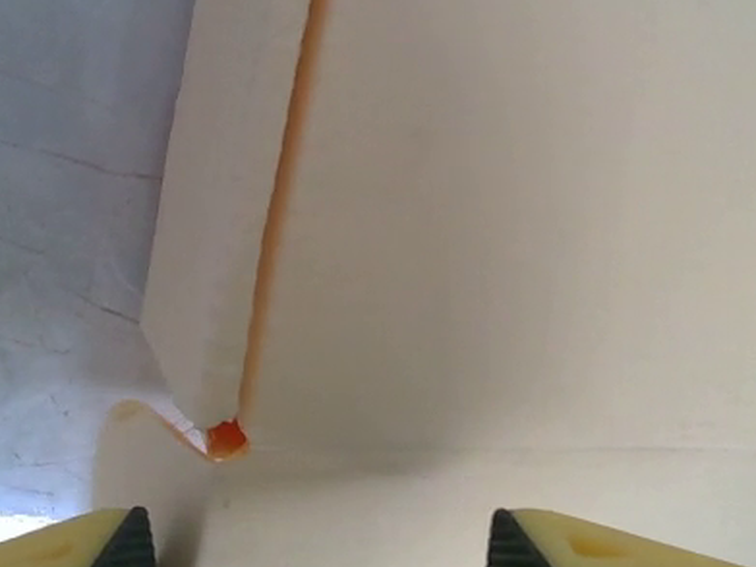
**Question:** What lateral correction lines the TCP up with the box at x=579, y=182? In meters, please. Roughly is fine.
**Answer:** right by 0.03 m

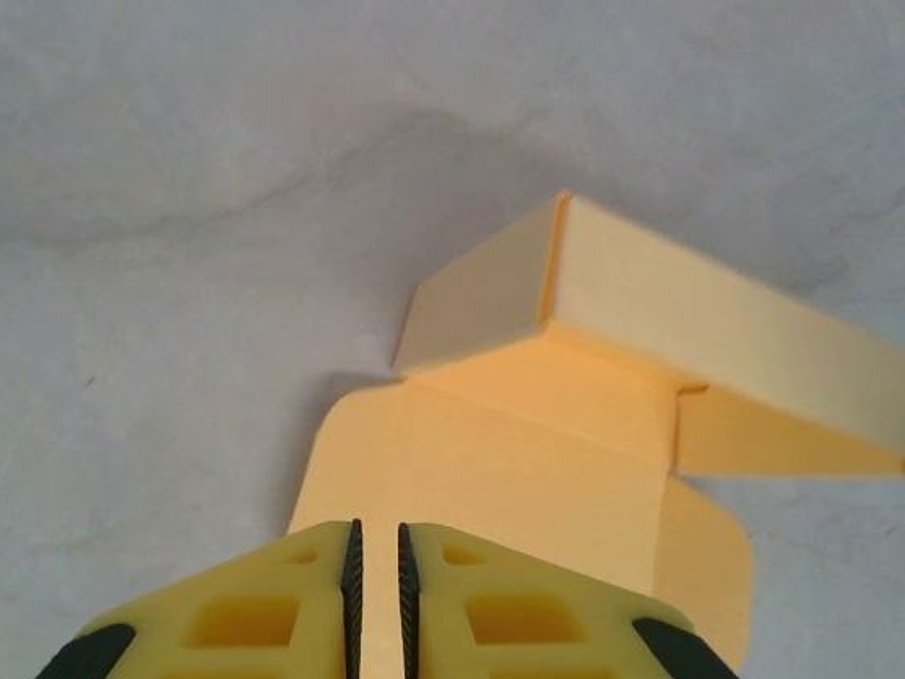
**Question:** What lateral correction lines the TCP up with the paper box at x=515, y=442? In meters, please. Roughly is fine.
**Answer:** right by 0.06 m

